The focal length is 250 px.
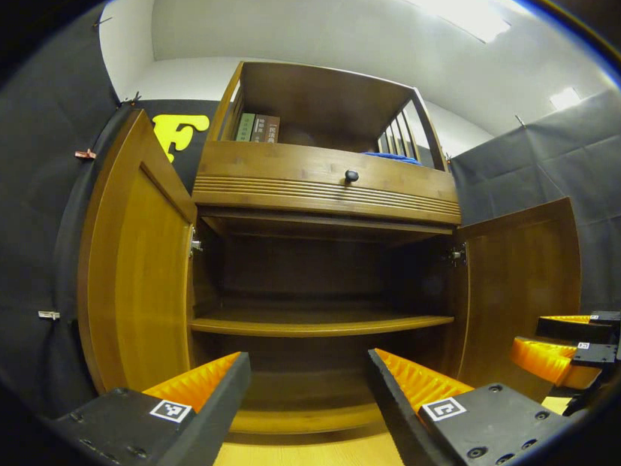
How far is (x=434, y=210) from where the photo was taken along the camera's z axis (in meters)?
0.473

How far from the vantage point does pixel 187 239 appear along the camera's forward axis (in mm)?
351

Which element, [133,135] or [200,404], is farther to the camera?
[133,135]

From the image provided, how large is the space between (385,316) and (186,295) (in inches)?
17.19

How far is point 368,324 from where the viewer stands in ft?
1.427

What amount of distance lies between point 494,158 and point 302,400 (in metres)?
1.557

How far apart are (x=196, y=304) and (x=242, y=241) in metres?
0.356

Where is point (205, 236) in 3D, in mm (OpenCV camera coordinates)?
(-214, 7, 456)

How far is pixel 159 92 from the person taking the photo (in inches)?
36.88

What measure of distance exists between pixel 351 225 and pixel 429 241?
0.274 m

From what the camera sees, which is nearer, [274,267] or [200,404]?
[200,404]

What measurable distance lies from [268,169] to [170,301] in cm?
30.6

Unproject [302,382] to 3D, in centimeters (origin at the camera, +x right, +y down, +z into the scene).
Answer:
(-2.1, 52.6, 61.5)

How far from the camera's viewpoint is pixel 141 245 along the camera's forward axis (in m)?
0.194

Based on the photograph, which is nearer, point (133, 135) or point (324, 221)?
point (133, 135)

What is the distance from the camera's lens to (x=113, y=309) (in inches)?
5.06

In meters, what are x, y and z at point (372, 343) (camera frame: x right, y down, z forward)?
(0.221, 0.435, 0.741)

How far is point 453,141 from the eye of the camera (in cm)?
185.7

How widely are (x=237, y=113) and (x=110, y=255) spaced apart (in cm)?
71.5

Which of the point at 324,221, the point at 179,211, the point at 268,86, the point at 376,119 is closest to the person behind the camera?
the point at 179,211

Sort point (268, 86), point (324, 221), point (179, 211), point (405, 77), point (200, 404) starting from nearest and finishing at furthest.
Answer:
point (200, 404), point (179, 211), point (324, 221), point (268, 86), point (405, 77)

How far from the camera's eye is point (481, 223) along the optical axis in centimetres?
41.2

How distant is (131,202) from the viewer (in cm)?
16.7
